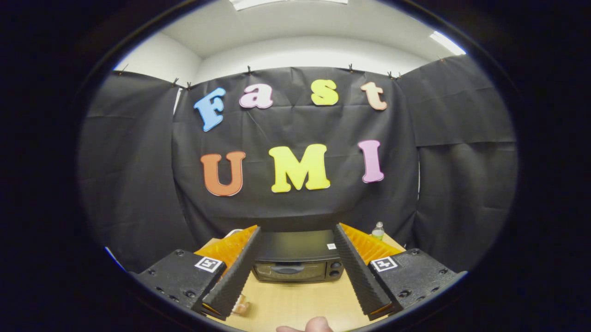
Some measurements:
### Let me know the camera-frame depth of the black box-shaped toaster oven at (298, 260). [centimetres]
Roughly 38.8cm.

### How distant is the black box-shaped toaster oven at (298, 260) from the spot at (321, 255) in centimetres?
Roughly 8.1cm.

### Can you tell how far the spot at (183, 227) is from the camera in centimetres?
Roughly 71.4cm.

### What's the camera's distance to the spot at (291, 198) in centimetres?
Roughly 84.4cm.

